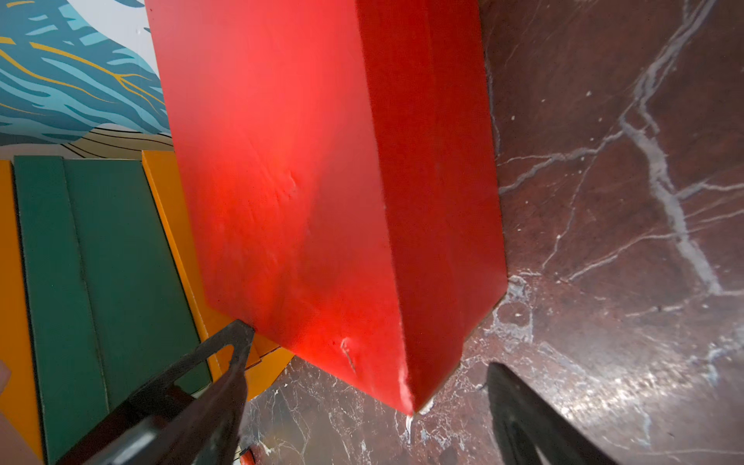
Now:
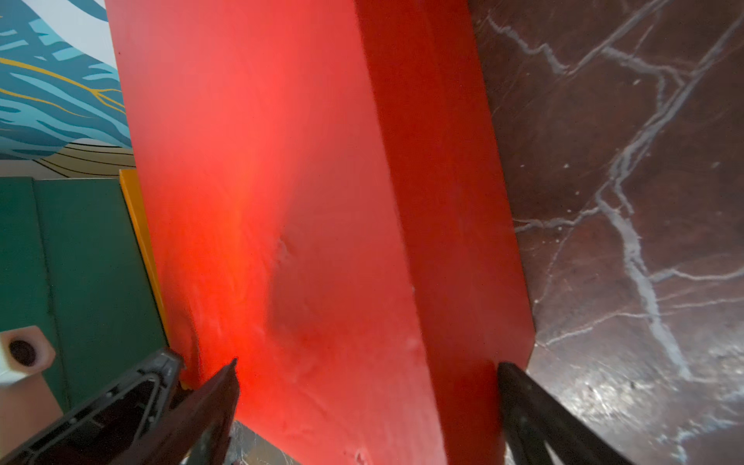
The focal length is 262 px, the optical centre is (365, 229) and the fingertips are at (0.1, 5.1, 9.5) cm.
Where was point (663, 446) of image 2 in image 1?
[692, 367]
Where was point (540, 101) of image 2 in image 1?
[561, 32]
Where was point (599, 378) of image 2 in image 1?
[625, 306]
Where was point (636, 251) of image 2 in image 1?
[663, 170]
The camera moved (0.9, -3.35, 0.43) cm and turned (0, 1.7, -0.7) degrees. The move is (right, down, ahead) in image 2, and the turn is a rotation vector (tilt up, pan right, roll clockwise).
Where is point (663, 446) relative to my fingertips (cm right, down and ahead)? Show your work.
Same point in image 1: (692, 367)
Lens distortion: small
Without the rotation = (692, 367) rotated by (0, -1.7, 0.7) degrees = (671, 366)
Parallax in y = 366 - 446 = -80 px
Pixels from centre = 366 - 229 = 137 px
Depth = (focal length · move down - pixels from centre · move ahead) / parallax = (262 · (-3.35) - 137 · 0.43) / (-80) = (-877.7 - 58.91) / (-80) = -936.61 / (-80) = 11.7 cm
Right of the camera ≈ 13.3 cm
Down from the camera ≈ 9.1 cm
From the fingertips = (right, down, depth) - fingertips = (13.3, 9.1, 11.7) - (0.1, 5.1, 9.5) = (13.2, 4.0, 2.2) cm
Would the fingertips close on that exact spot? no
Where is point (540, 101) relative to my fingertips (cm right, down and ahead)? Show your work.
Same point in image 1: (561, 32)
Lens distortion: small
Without the rotation = (561, 32) rotated by (0, -1.7, 0.7) degrees = (551, 39)
Parallax in y = 39 - 101 = -62 px
Pixels from centre = 39 - 229 = -190 px
Depth = (focal length · move down - pixels from centre · move ahead) / parallax = (262 · (-3.35) - (-190) · 0.43) / (-62) = (-877.7 - (-81.7)) / (-62) = -796 / (-62) = 12.8 cm
Right of the camera ≈ 8.6 cm
Down from the camera ≈ -5.8 cm
From the fingertips = (right, down, depth) - fingertips = (8.6, -5.8, 12.8) - (0.1, 5.1, 9.5) = (8.5, -10.9, 3.3) cm
Would the fingertips close on that exact spot? no
